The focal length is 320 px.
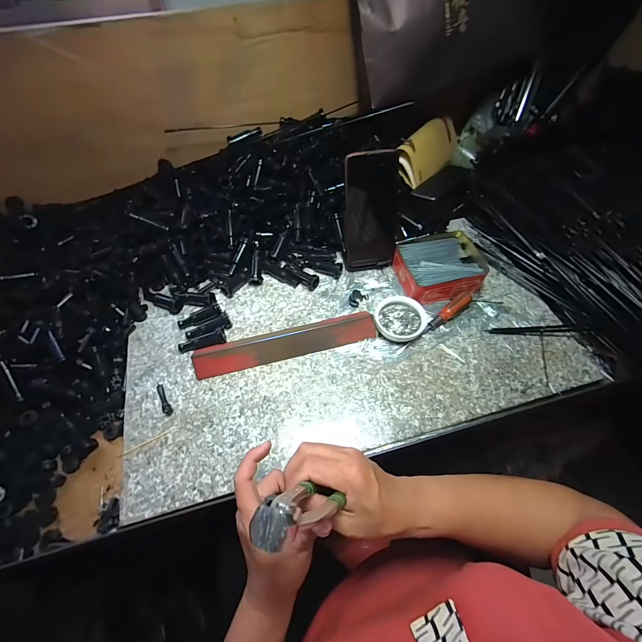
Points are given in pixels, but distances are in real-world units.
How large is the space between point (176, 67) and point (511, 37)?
0.605 m

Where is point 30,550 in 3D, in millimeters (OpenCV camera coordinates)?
(-329, 260, 366)

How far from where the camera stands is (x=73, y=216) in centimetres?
62.8

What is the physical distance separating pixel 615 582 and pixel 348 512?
198mm

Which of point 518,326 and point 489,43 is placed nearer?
point 518,326

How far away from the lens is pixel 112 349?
1.551 feet

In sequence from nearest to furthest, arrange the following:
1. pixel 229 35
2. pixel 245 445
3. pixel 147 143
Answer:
pixel 245 445
pixel 229 35
pixel 147 143

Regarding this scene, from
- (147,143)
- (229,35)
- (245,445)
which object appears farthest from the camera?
(147,143)

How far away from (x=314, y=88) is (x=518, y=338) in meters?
0.565

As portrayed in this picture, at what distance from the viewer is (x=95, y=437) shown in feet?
1.413

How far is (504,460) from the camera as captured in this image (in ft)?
2.806

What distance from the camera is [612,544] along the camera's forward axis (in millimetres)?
271

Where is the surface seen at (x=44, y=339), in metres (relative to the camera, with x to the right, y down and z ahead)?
(-0.383, 0.026, 0.448)

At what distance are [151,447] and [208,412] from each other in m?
0.077

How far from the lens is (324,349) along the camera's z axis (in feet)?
1.569

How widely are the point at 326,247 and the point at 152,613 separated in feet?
3.578

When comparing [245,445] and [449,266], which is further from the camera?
[449,266]

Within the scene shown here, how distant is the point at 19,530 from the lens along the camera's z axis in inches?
14.89

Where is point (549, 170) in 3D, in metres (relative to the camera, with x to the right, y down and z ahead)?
(0.390, -0.257, 0.552)

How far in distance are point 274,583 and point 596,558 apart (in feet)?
0.853

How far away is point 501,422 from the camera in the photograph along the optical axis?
855mm

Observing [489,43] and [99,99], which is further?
[489,43]

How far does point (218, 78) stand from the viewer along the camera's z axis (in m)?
0.556
